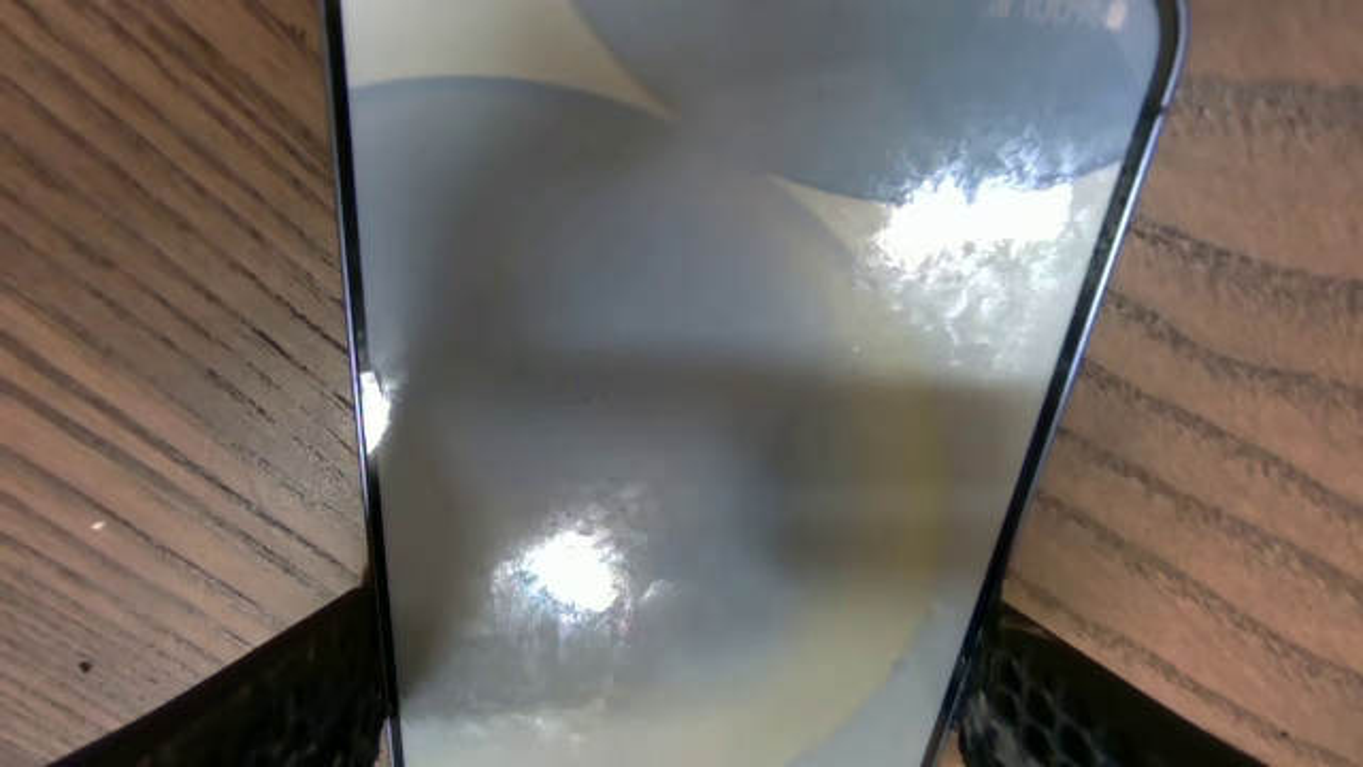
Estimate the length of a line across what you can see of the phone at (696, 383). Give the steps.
Real size ≈ 8.4 cm
Edge pixels: (356, 383), (1070, 383)
Apparent size = 1070 - 356 = 714 px
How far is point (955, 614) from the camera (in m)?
0.090
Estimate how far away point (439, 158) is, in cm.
7.0
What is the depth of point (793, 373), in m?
0.078
